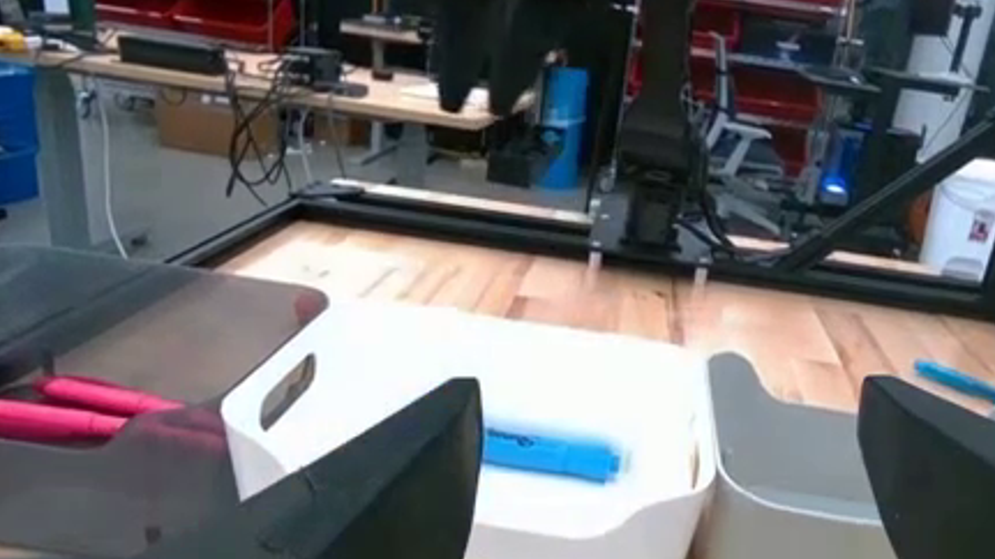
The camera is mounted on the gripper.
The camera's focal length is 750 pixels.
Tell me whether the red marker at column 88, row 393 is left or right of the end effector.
left
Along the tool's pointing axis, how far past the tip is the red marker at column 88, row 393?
~25.4 centimetres
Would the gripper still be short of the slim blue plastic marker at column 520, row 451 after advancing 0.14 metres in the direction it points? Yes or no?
yes
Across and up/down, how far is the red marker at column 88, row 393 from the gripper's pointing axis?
left by 29.0 centimetres, then down by 13.3 centimetres
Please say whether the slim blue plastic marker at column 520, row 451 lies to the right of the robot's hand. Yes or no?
no
